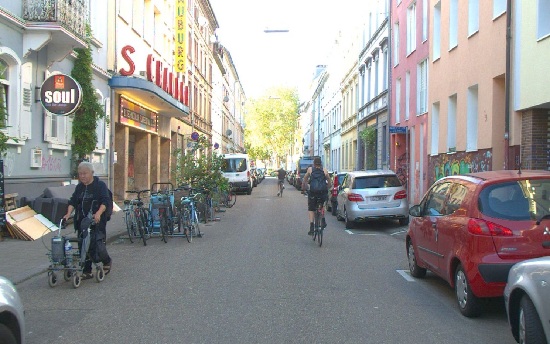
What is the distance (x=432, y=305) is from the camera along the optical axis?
702 centimetres

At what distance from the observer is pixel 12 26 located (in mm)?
13363

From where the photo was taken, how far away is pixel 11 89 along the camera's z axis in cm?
1380

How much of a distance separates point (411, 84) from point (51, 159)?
15957mm

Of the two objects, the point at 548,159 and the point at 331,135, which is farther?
the point at 331,135

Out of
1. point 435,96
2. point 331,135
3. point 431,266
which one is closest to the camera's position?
point 431,266

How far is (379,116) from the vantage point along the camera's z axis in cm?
3376

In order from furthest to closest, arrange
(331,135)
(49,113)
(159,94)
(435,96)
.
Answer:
(331,135) > (159,94) > (435,96) > (49,113)

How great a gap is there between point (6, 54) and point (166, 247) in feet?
17.8

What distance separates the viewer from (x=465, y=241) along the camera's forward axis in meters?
6.57

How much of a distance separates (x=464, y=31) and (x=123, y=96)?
12.5 meters

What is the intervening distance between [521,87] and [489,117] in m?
2.04

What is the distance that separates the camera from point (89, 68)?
1758 centimetres

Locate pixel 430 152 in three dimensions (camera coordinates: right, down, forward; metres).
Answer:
(5.80, -0.69, 22.10)

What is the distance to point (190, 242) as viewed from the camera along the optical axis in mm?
12911

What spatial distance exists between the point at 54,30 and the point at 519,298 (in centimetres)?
1216

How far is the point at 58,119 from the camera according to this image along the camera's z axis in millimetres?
16819

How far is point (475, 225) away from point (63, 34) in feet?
36.3

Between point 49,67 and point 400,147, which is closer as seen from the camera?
point 49,67

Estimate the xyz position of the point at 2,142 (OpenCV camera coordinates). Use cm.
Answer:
(-551, -57, 1215)

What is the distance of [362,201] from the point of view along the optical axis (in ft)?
53.4

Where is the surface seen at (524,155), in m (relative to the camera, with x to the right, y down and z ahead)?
(5.98, -0.39, 14.19)

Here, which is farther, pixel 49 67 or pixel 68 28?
pixel 49 67
